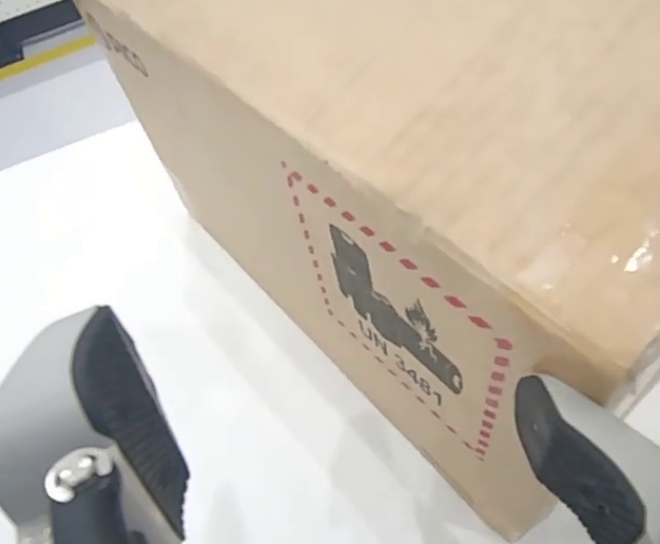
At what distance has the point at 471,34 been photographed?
0.422 feet

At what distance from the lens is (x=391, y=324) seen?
0.566 ft

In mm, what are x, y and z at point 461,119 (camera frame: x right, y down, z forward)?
(31, -36, 121)

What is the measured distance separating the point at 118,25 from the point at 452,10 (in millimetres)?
138

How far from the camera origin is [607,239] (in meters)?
0.099

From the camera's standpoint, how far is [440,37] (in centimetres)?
13.2

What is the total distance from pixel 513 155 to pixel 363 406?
0.181m

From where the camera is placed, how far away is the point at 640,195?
3.98 inches

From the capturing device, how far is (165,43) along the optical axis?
17.6 centimetres

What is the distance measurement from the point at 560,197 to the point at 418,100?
4.3cm

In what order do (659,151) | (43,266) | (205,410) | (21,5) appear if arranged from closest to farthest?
(659,151), (205,410), (43,266), (21,5)

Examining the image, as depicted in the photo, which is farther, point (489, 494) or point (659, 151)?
point (489, 494)

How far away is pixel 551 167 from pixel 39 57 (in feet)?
7.927

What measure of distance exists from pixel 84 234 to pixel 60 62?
1984mm

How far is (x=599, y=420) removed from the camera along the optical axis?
8.9cm

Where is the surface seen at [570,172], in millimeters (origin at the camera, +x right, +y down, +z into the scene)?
(52, -22, 107)

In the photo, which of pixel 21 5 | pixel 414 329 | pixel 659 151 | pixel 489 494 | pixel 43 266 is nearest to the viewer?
pixel 659 151

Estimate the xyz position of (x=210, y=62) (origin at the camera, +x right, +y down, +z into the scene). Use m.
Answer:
(-0.036, -0.063, 0.162)

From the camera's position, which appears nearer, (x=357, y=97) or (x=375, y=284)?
(x=357, y=97)

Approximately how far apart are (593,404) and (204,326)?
25.7 centimetres

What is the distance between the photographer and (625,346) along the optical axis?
0.092m

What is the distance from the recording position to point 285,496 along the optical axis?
0.240 m

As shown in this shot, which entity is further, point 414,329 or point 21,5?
point 21,5
